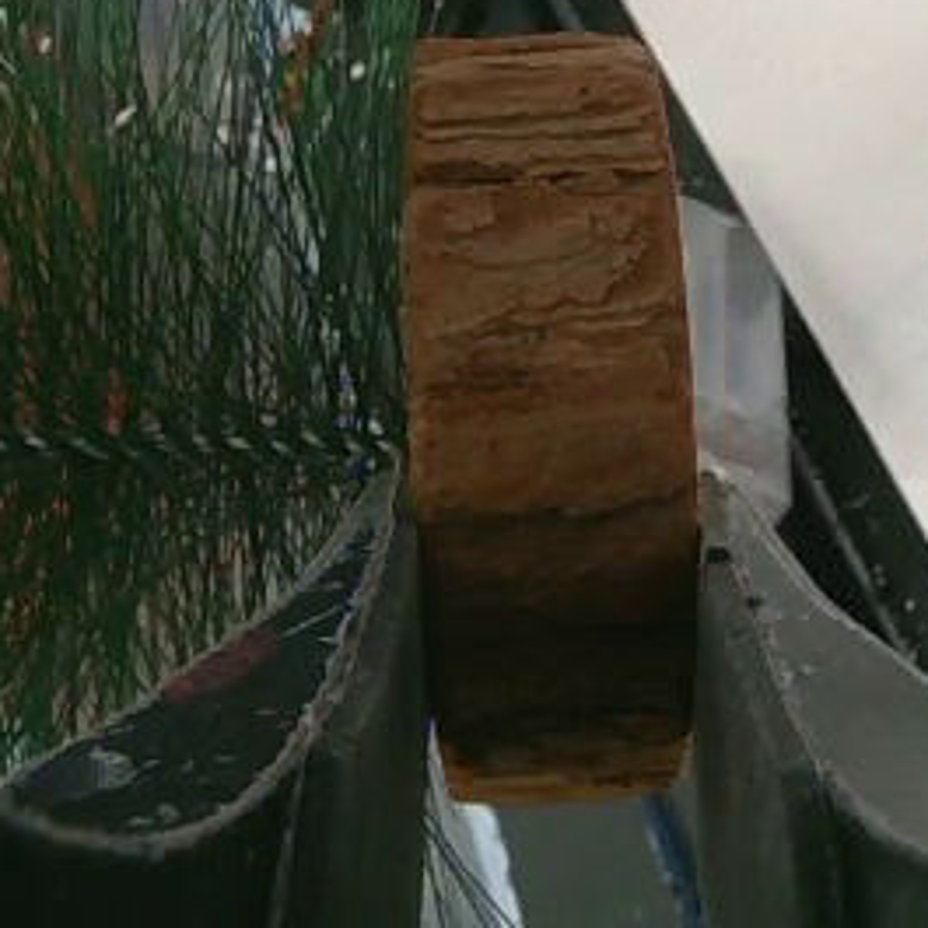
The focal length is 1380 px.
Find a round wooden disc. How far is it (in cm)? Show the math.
Location: (548, 320)
Edge pixels: (532, 40), (569, 796)
Span in pixels = √((569 - 532)² + (796 - 40)²) = 757 px
True span ≈ 7.5 cm
Depth = focal length × true span / span in pixels = 1380 × 7.5 / 757 = 13.7 cm
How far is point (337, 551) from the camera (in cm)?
11.8
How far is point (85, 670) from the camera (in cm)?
16.2
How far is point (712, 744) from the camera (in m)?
0.107
